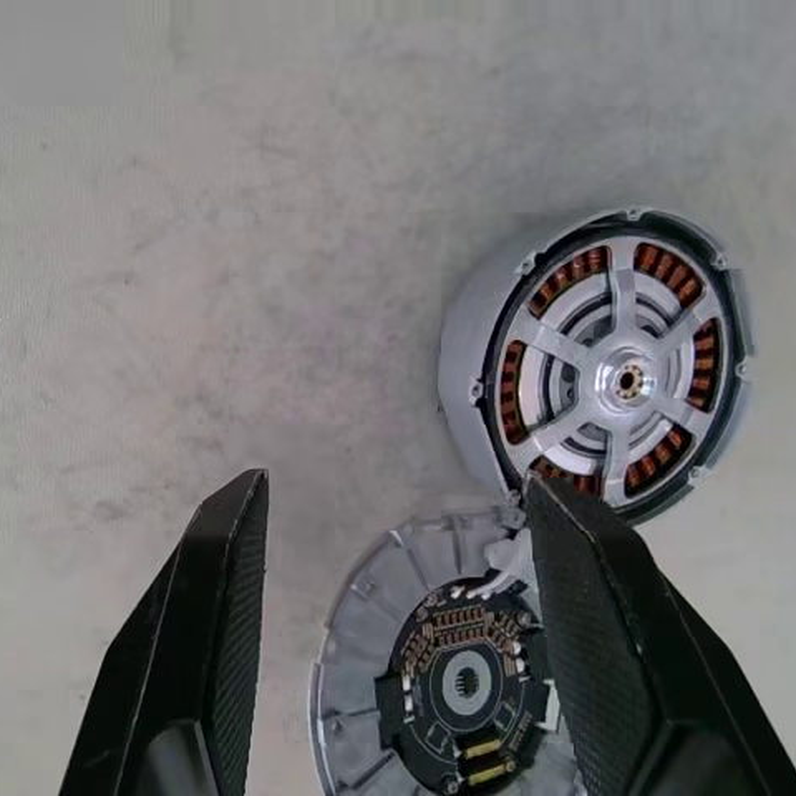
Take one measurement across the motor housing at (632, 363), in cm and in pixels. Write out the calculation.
Physical size: about 8.2 cm
Edges: (447, 314), (742, 392)
Apparent size = sqrt((742 - 447)^2 + (392 - 314)^2) = 305 px
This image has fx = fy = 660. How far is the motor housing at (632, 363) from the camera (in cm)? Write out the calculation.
Depth = focal length * physical size / apparent size = 660 * 8.2 / 305 = 17.7 cm
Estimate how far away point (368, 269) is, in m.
0.169
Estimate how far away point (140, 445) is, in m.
0.156
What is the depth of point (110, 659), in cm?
6.6
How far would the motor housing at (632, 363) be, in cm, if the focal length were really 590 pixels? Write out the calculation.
Depth = focal length * physical size / apparent size = 590 * 8.2 / 305 = 15.9 cm
